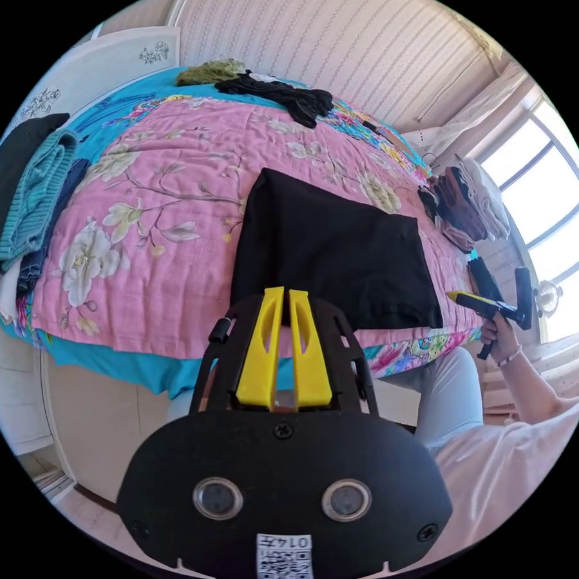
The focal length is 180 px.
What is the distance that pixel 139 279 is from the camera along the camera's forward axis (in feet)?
0.70

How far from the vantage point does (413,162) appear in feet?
3.45

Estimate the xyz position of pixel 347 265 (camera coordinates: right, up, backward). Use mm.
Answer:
(119, 49, -361)

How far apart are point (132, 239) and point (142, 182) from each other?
148 millimetres

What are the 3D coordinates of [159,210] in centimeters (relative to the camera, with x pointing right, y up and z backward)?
(-22.8, 13.8, -25.2)

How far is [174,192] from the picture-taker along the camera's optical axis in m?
0.27

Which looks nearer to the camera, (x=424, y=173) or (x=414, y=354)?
(x=414, y=354)

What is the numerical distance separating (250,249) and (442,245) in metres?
0.81

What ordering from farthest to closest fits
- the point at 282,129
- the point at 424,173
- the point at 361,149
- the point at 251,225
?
the point at 424,173
the point at 361,149
the point at 282,129
the point at 251,225

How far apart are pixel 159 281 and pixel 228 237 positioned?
13.2cm

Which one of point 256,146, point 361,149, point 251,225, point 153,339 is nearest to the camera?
point 153,339

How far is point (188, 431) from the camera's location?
0.139ft

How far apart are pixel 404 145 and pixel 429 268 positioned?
169.4 centimetres

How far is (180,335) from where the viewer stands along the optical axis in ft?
0.74

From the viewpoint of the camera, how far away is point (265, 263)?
0.962 feet

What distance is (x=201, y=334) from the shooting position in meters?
0.24

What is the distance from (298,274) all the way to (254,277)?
7.8cm

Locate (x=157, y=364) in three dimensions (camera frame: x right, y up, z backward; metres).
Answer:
(-0.206, -0.118, -0.225)

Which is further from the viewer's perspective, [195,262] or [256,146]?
[256,146]

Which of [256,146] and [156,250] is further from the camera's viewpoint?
[256,146]

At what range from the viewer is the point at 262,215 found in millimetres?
316

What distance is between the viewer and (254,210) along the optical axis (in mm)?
309

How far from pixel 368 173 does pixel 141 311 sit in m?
0.81
